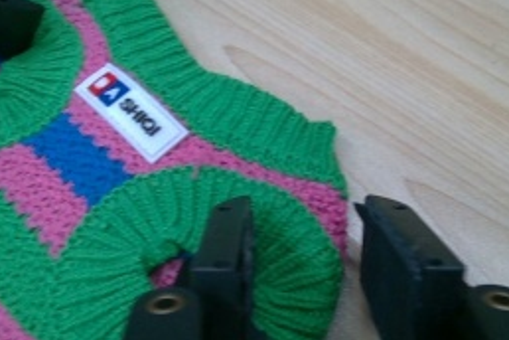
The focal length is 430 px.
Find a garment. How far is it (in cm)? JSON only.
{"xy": [24, 222], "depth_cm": 11.4}
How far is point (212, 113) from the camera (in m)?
0.13
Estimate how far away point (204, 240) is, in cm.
7.5
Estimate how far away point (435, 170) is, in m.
0.12
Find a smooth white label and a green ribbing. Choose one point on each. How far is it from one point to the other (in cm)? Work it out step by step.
Smooth white label: pixel (111, 91), depth ≈ 13.0 cm
Green ribbing: pixel (233, 113), depth ≈ 12.7 cm
Gap in the image plane ≈ 3.8 cm
Depth gap = 13.0 − 12.7 = 0.3 cm
Total distance = √(gap in the image plane² + depth gap²) = √(3.8² + 0.3²) = 3.8 cm
